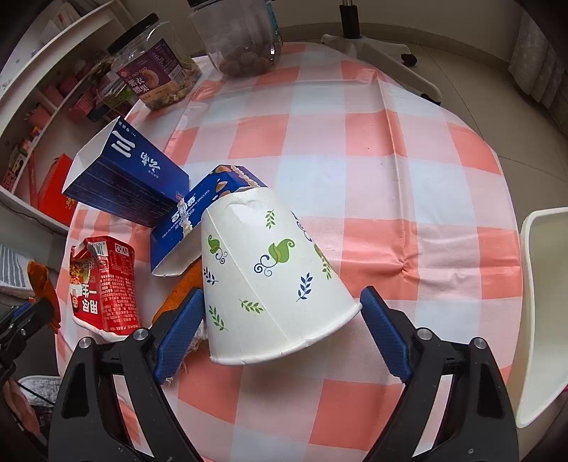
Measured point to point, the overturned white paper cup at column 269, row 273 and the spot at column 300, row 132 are 5.8 in apart.
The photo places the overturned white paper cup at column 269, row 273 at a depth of 3.5 in.
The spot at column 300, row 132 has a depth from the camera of 7.4 in.
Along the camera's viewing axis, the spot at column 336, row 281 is 3.8 in out.
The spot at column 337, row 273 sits 5.4 in from the camera.
